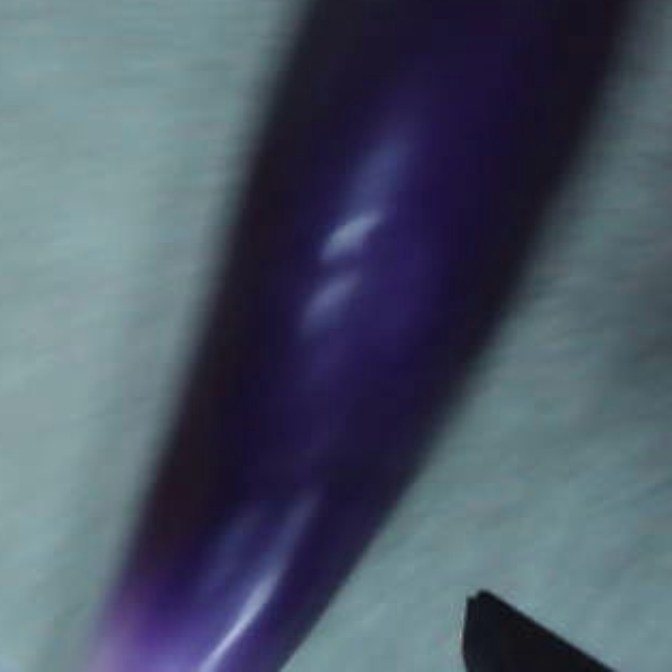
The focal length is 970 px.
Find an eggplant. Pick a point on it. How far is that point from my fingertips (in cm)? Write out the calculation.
Where the fingertips would meet: at (215, 626), depth ≈ 12.3 cm
Eggplant: at (441, 80), depth ≈ 14.6 cm
Forward = object depth - fingertip depth = 14.6 - 12.3 = 2.3 cm
Right of the fingertips ≈ 3.4 cm
Down from the fingertips ≈ -7.7 cm
Total distance = √(forward² + right² + down²) = √(2.3² + 3.4² + (-7.7)²) = 8.7 cm
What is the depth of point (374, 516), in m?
0.169
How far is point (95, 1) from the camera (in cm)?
18.2
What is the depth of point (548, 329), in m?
0.174
